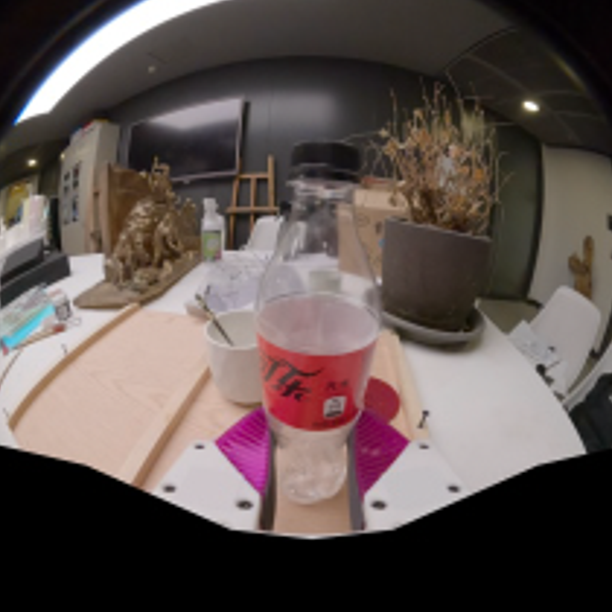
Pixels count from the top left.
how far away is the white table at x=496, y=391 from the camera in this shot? Maybe 0.286 m.
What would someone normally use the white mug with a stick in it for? Holding drinks
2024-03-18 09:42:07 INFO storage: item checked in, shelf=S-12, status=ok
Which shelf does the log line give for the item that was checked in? S-12
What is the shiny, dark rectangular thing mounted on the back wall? A TV screen
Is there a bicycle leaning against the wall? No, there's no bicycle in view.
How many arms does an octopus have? Eight
